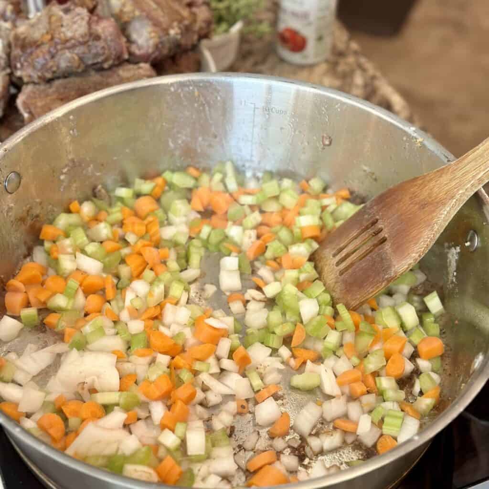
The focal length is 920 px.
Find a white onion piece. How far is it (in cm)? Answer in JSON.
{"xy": [307, 419], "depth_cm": 55.3}
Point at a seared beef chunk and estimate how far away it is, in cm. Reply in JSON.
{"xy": [75, 88], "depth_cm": 65.1}
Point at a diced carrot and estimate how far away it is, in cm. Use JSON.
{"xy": [207, 331], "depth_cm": 57.9}
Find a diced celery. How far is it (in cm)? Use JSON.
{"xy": [305, 381], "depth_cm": 57.0}
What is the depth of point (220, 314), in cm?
61.1
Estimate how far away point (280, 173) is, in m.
0.692
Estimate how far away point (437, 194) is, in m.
0.563
